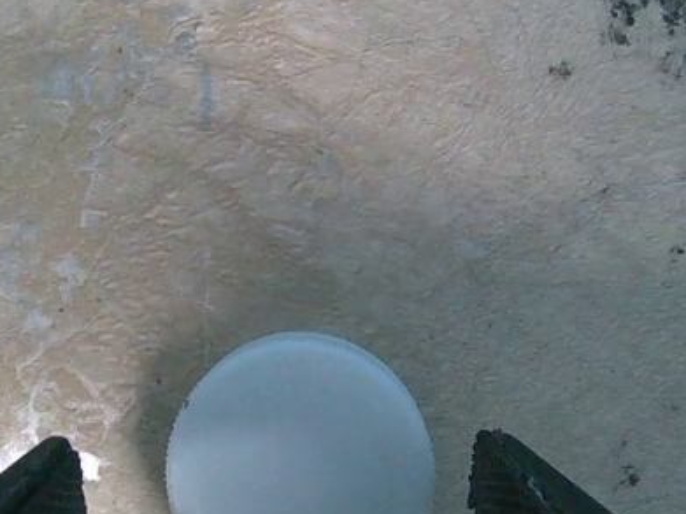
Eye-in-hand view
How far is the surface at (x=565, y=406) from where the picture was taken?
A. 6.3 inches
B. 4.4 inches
B.
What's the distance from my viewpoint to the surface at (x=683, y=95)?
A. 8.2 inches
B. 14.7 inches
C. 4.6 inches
C.
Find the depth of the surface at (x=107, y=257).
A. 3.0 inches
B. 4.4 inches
B.
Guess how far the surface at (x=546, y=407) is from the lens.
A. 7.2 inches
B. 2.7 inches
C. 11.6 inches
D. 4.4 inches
D.
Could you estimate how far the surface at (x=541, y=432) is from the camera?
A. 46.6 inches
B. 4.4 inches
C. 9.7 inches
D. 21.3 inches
B.
